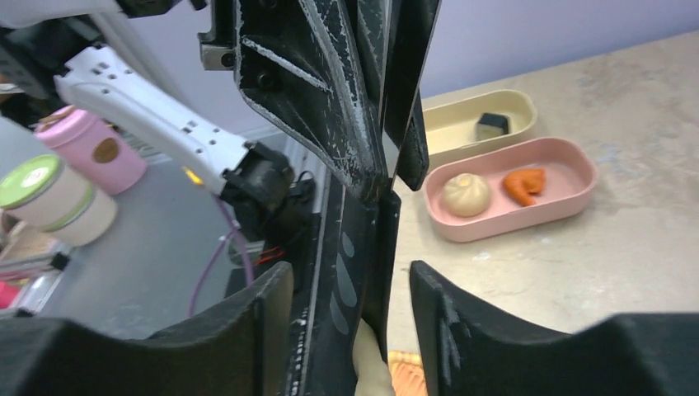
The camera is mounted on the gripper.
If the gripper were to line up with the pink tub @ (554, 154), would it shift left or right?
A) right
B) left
A
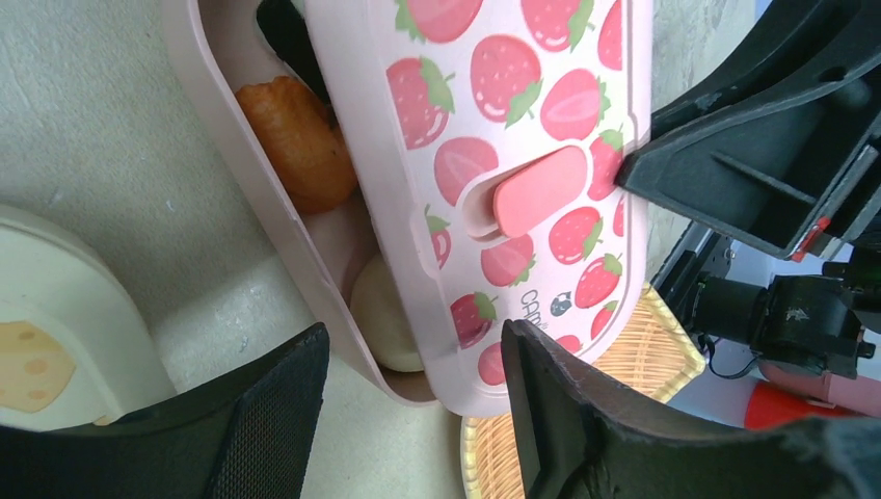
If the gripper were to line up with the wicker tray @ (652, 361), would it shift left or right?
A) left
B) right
B
